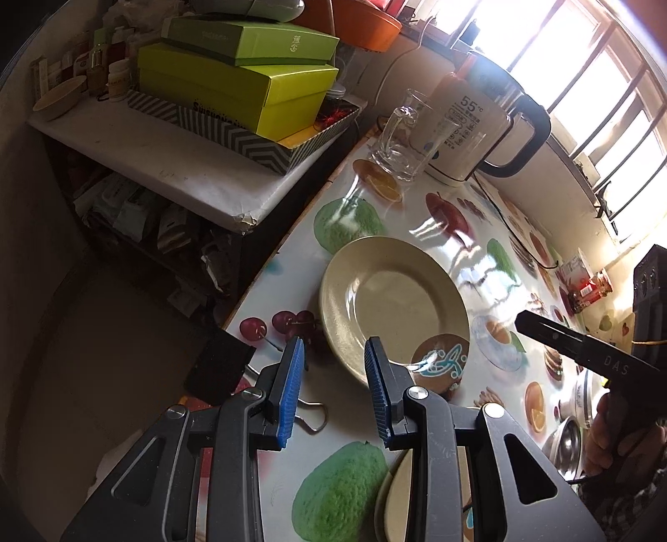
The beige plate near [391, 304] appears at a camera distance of 215 mm.
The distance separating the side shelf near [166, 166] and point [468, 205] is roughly 454 mm.
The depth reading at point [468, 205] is 391 mm.
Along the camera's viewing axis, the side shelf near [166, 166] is 212 mm out.
